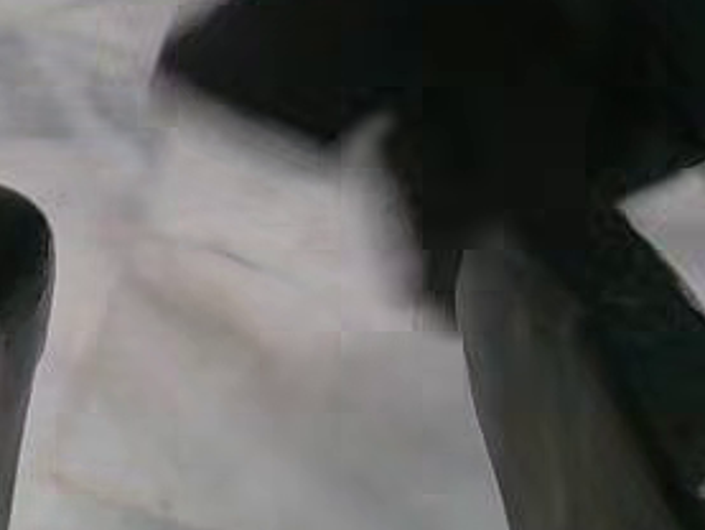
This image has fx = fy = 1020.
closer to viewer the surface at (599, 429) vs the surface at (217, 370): the surface at (599, 429)
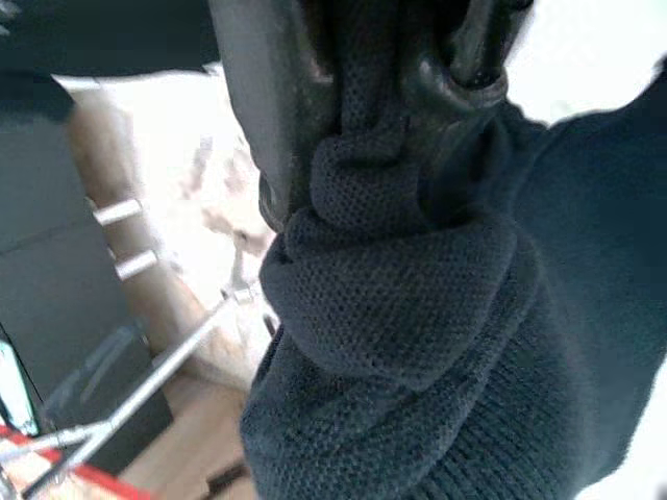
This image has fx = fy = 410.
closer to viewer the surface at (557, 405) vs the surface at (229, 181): the surface at (557, 405)
